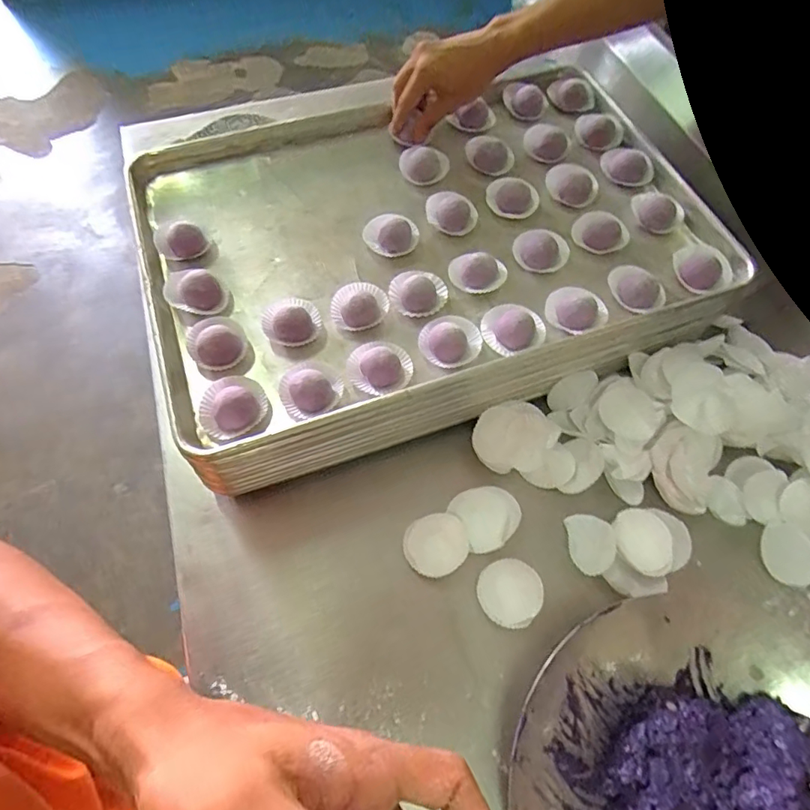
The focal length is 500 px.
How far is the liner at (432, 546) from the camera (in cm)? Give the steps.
Edge pixels: (402, 546), (469, 546)
Physical size ≈ 6.5 cm
Size in pixels = 469 - 402 = 67 px
Depth = focal length * physical size / size in pixels = 500 * 6.5 / 67 = 48.5 cm
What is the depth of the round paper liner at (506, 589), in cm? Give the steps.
Edge pixels: (509, 558), (509, 629)
Physical size ≈ 6.7 cm
Size in pixels = 629 - 558 = 71 px
Depth = focal length * physical size / size in pixels = 500 * 6.7 / 71 = 47.2 cm
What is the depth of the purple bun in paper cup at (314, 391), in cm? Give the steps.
Edge pixels: (278, 391), (343, 391)
Physical size ≈ 6.0 cm
Size in pixels = 343 - 278 = 65 px
Depth = focal length * physical size / size in pixels = 500 * 6.0 / 65 = 46.2 cm
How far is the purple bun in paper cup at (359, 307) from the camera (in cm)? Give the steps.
Edge pixels: (330, 307), (389, 307)
Physical size ≈ 5.9 cm
Size in pixels = 389 - 330 = 59 px
Depth = focal length * physical size / size in pixels = 500 * 5.9 / 59 = 50.0 cm
